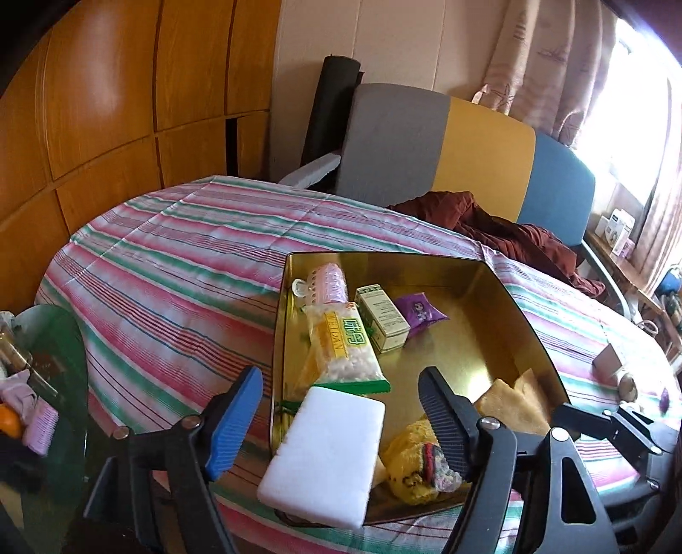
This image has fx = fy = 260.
[request] Depth reading at the spot at pixel <253, 431>? [cm]
[reply] 20
[request] Depth reading at the spot at pixel <190, 212>? [cm]
[reply] 48
[request] Depth reading at the spot at pixel <208, 338>? [cm]
[reply] 26
[request] Depth reading at the spot at pixel <381, 298>? [cm]
[reply] 29
[request] Depth reading at the spot at pixel <160, 414>? [cm]
[reply] 19
[request] Depth reading at the spot at pixel <285, 459>? [cm]
[reply] 13
